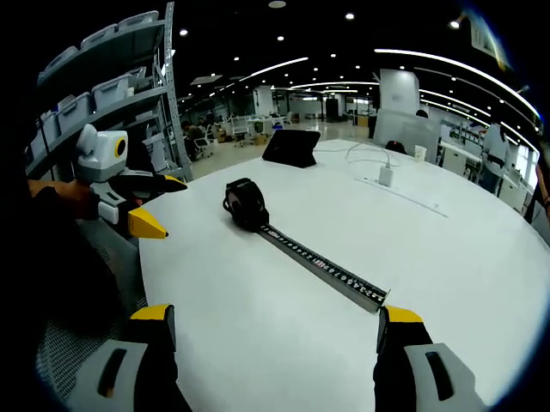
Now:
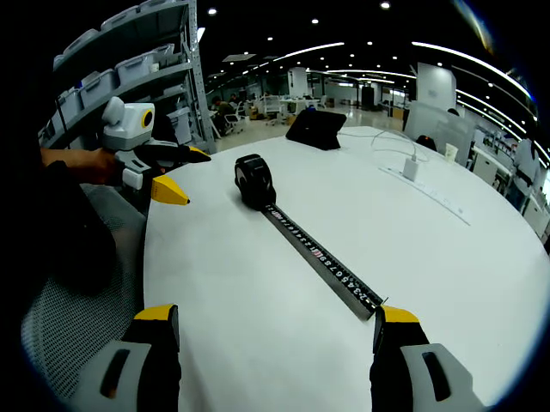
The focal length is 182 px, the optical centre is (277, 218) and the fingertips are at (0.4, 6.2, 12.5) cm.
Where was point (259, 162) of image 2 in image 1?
[251, 186]
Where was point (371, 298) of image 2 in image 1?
[376, 292]
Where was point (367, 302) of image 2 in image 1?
[374, 296]
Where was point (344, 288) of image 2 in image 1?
[351, 289]
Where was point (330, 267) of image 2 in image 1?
[334, 273]
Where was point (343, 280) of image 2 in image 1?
[348, 282]
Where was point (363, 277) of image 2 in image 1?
[364, 278]
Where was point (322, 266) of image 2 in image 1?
[327, 274]
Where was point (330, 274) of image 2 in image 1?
[336, 280]
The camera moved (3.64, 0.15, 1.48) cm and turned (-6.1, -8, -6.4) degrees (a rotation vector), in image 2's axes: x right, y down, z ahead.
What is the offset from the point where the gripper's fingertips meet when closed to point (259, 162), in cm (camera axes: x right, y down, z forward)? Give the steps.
Same point in image 1: (251, 186)
Lens distortion: small
Without the rotation = (251, 186) rotated by (6.1, 8, 6.4) degrees = (281, 165)
Parallax in x = 281 - 259 = 22 px
Pixels from centre = 281 - 277 = 4 px
Depth = (focal length * move right - pixels from centre * move ahead) / parallax = (182 * 3.64 - 4 * 1.48) / 22 = (662.48 - 5.92) / 22 = 656.56 / 22 = 29.8 cm
Right of the camera ~ -3.1 cm
Down from the camera ~ -9.5 cm
Offset = (right, down, depth) - fingertips = (-3.1, -9.5, 29.8) - (0.4, 6.2, 12.5) = (-3.5, -15.7, 17.3) cm
If I closed now, would that point be between the fingertips? no
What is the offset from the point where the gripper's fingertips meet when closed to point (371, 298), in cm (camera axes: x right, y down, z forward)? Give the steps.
Same point in image 1: (376, 292)
Lens distortion: too large to triangulate
Depth ~ 16.1 cm
Right of the camera ~ 10.0 cm
Down from the camera ~ 8.4 cm
Offset = (right, down, depth) - fingertips = (10.0, 8.4, 16.1) - (0.4, 6.2, 12.5) = (9.6, 2.2, 3.6) cm
If I closed now, would that point be between the fingertips? no
